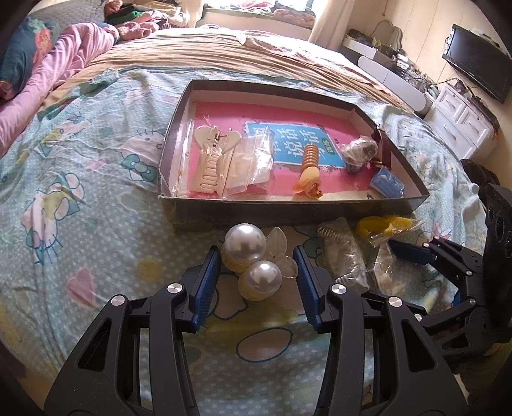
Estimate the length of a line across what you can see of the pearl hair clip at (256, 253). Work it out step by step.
True size ≈ 4.2 cm
Opposite edges: (241, 223), (275, 291)
Size in the image = √((275 − 241)² + (291 − 223)²) = 76 px
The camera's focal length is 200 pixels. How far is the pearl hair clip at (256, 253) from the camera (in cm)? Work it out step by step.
Depth = focal length × true size / size in the image = 200 × 4.2 / 76 = 11.1 cm
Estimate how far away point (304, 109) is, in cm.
30.4
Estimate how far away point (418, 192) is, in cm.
20.3
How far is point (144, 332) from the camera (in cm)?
9.3
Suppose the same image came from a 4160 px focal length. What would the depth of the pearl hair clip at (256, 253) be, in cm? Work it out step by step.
Depth = focal length × true size / size in the image = 4160 × 4.2 / 76 = 229.9 cm
